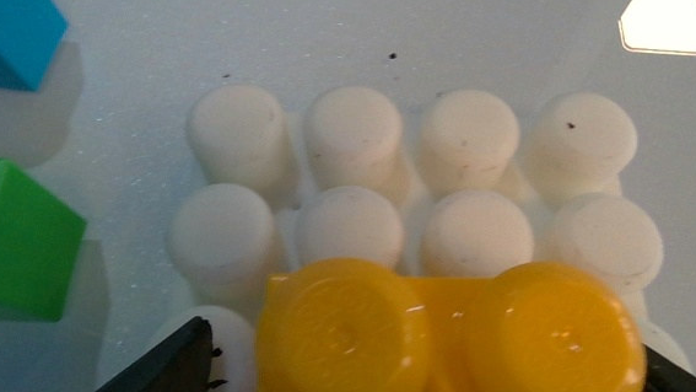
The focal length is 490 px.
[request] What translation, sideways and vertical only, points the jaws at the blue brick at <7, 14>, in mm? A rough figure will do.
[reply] left 116 mm, up 55 mm
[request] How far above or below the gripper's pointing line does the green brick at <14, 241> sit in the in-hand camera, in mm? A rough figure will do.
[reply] up 12 mm
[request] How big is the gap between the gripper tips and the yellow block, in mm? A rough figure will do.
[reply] 17 mm
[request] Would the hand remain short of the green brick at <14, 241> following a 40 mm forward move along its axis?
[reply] no
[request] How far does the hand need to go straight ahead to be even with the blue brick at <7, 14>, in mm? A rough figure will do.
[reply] 87 mm
